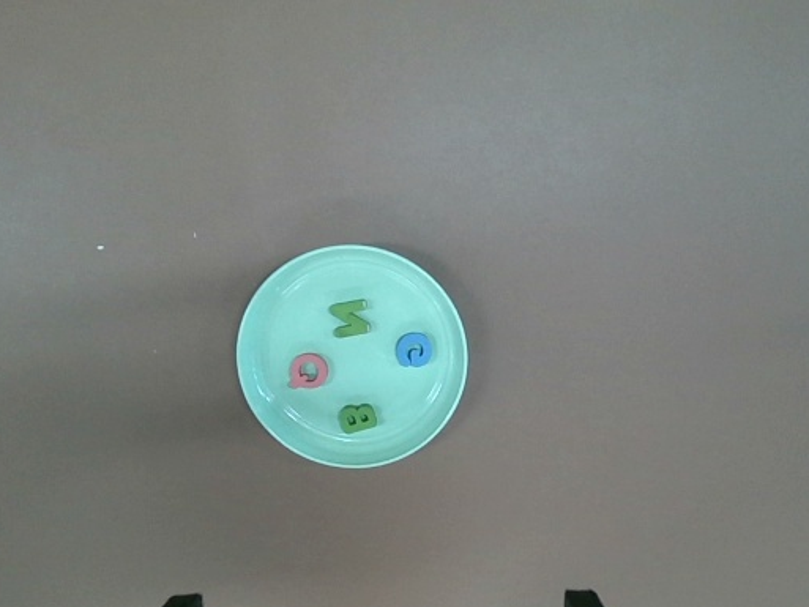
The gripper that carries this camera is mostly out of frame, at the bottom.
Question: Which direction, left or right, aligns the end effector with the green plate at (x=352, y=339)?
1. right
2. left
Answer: 2.

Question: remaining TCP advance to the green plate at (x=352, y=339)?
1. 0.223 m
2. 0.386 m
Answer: 2.

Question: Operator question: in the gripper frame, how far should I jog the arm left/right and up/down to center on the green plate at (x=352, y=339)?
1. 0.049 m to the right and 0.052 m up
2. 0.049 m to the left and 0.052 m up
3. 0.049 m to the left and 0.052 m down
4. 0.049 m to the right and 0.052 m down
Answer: 2.

